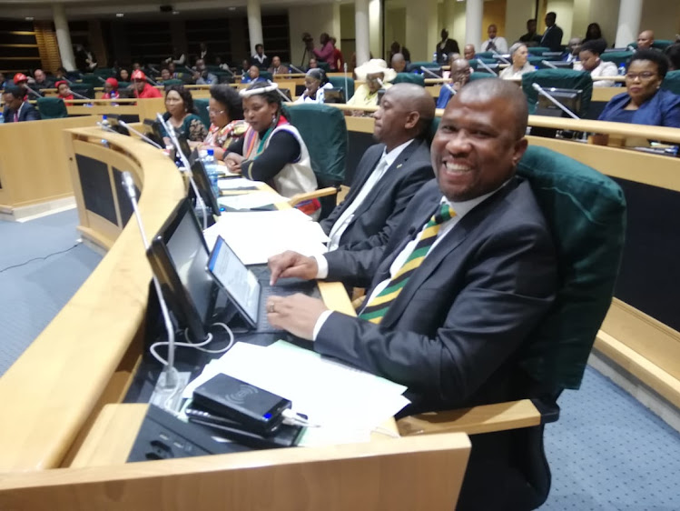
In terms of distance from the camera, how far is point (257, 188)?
271cm

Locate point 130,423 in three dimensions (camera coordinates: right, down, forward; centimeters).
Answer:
(-30, 24, 76)

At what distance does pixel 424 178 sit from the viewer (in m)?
1.87

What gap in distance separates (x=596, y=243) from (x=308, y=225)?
1.11 m

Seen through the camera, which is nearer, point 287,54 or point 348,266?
point 348,266

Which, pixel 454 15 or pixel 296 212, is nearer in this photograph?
pixel 296 212

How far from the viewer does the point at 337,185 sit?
3172 mm

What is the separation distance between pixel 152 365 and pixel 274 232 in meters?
0.85

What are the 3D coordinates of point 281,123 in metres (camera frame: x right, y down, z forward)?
(-0.34, -0.77, 3.05)

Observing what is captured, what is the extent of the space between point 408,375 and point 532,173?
0.50m

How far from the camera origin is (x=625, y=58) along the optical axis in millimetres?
6391

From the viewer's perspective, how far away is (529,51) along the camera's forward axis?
27.1 ft

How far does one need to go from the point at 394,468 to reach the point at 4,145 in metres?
5.26

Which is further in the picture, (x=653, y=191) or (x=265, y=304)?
(x=653, y=191)

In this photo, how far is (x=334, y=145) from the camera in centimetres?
307

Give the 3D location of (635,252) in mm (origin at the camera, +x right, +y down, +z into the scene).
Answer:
(1106, -12, 1968)

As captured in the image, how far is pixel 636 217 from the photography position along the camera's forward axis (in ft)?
6.32

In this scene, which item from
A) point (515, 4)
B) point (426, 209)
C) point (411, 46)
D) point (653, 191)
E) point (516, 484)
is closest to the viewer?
point (516, 484)

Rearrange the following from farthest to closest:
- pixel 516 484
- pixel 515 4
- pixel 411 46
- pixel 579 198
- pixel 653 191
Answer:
1. pixel 411 46
2. pixel 515 4
3. pixel 653 191
4. pixel 516 484
5. pixel 579 198

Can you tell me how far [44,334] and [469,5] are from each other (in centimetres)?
1079

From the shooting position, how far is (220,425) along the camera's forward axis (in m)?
0.81

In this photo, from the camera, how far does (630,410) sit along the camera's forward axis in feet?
6.28

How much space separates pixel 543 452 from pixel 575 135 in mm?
2019
